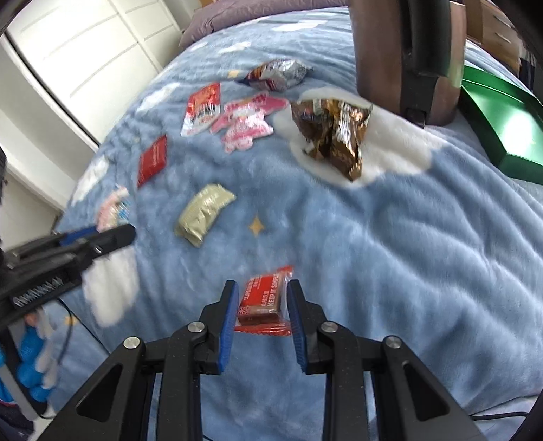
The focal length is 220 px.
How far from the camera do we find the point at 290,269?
14.9 cm

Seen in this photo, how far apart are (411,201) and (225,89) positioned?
315 mm

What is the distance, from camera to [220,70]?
0.36 m

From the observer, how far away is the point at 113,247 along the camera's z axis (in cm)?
12.5

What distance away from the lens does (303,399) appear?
0.10 metres

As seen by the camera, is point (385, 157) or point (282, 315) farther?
point (385, 157)

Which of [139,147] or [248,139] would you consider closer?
[248,139]

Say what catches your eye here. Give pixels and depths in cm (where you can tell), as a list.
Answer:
- green tray (506,135)
- small red snack bar (263,300): 11.1 cm

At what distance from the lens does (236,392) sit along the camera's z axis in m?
0.12

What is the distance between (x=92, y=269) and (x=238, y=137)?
0.858 feet

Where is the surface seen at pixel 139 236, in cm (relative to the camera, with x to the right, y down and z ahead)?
(-15.4, 1.7, 22.0)

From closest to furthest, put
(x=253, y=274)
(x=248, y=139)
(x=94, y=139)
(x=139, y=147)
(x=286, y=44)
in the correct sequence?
1. (x=253, y=274)
2. (x=248, y=139)
3. (x=139, y=147)
4. (x=286, y=44)
5. (x=94, y=139)

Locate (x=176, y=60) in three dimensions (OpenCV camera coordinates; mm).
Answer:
(-401, -705, 687)

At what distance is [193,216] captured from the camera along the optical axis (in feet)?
0.61

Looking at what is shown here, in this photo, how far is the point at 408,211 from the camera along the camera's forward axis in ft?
0.46

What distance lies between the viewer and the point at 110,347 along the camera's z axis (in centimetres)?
15.7

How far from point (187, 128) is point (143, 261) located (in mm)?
197
